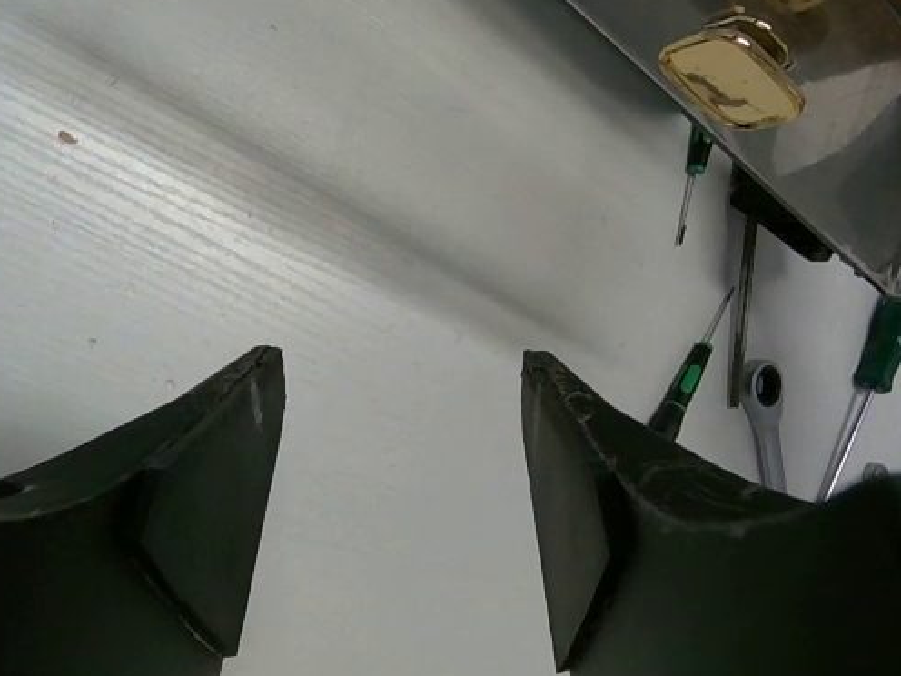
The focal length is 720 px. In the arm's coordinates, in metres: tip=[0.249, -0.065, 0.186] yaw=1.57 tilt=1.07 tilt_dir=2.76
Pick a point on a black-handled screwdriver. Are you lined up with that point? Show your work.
Black-handled screwdriver: pixel (683, 391)
Going straight down, the gripper lands at: (180, 349)
Error right in the image ≈ 0.301 m
Error up in the image ≈ -0.029 m
Image right, in the arm's axes = (cos(yaw), sin(yaw)) = (cos(1.57), sin(1.57)) = (0.001, 1.000)
Image up, in the arm's axes = (-sin(yaw), cos(yaw)) = (-1.000, 0.001)
Move = error right × image right + error up × image up = 0.301 × (0.001, 1.000) + (-0.029) × (-1.000, 0.001) = (0.029, 0.301) m
Target = tip + move = (0.249, -0.065) + (0.029, 0.301) = (0.278, 0.236) m
Distance to move = √(0.029² + 0.301²) = 0.302 m
Lined up (within 0.02 m)? 0.302 ≥ 0.02, so no
